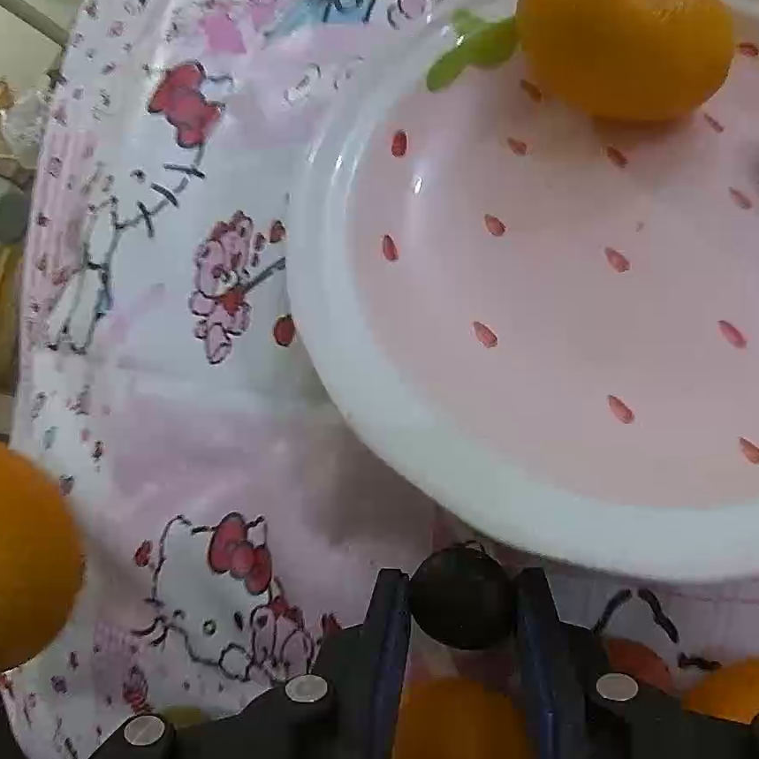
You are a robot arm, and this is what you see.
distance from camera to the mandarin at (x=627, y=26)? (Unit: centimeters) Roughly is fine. Estimated at 10 centimeters.
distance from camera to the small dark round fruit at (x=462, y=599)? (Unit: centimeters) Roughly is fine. Estimated at 12 centimeters.
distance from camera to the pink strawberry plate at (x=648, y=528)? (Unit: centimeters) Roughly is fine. Estimated at 10 centimeters.
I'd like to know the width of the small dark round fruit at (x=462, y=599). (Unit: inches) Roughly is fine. Probably around 1 inch.
